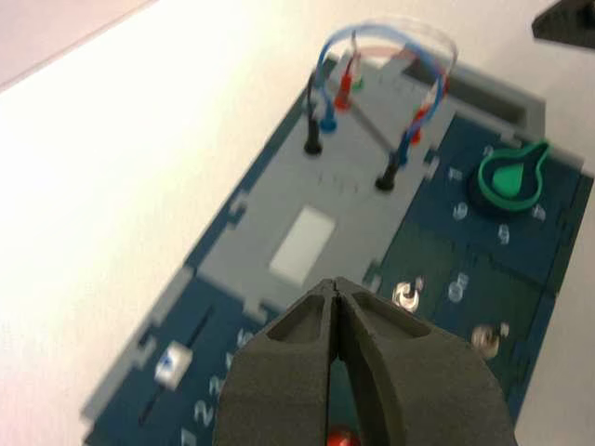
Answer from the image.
Camera-to-spot at [5, 386] range? No need to be exact. Tell me briefly.
Its depth is about 12 in.
What is the depth value of the spot at [549, 134]? No need to be exact. Tell me briefly.
It's roughly 16 in from the lens.
The spot at [438, 338] is how far from the camera? No need to be exact. Tell me briefly.
It's 3 in away.
